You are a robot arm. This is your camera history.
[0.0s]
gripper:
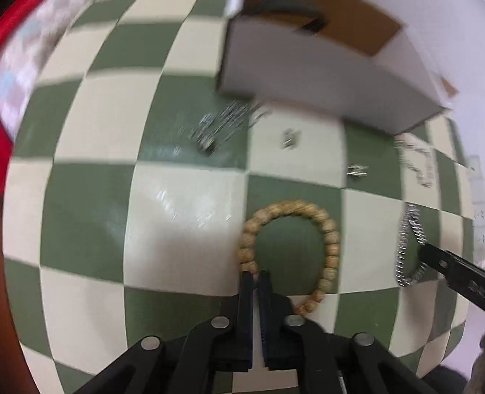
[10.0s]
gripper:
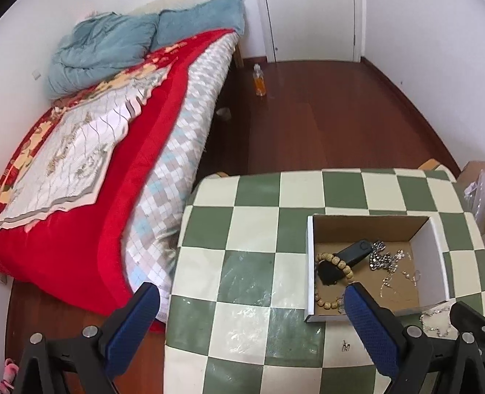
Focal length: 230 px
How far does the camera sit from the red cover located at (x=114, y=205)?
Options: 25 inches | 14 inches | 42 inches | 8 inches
14 inches
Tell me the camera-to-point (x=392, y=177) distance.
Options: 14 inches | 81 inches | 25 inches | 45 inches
14 inches
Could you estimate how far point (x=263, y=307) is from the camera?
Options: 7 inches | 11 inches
11 inches
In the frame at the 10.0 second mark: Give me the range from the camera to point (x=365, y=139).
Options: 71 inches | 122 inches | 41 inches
41 inches
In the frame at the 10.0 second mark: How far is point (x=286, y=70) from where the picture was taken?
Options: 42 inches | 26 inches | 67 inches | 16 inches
67 inches
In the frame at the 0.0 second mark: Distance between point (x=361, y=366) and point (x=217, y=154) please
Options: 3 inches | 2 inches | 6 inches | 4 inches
6 inches
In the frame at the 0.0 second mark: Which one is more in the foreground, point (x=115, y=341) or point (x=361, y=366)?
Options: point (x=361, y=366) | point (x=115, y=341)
point (x=361, y=366)
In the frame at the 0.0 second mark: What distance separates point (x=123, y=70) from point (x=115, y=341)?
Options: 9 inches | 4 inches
9 inches
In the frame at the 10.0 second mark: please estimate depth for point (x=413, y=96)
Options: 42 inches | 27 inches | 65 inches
42 inches
